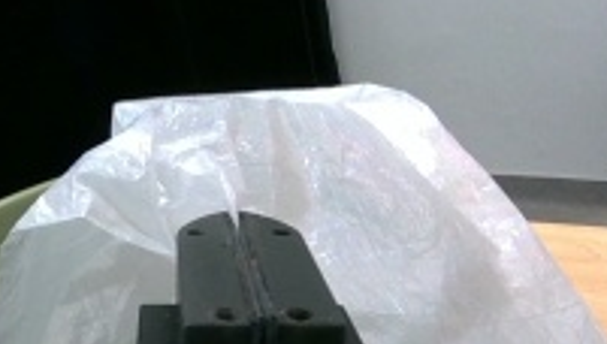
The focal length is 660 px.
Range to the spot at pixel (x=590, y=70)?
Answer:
1.77 m
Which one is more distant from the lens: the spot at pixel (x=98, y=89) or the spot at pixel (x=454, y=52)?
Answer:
the spot at pixel (x=454, y=52)
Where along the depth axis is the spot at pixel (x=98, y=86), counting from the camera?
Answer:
1.46 m
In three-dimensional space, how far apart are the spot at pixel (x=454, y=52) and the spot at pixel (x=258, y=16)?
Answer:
0.57 m
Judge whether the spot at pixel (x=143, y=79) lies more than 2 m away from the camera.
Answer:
no
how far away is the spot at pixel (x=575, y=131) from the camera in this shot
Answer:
1.84 m
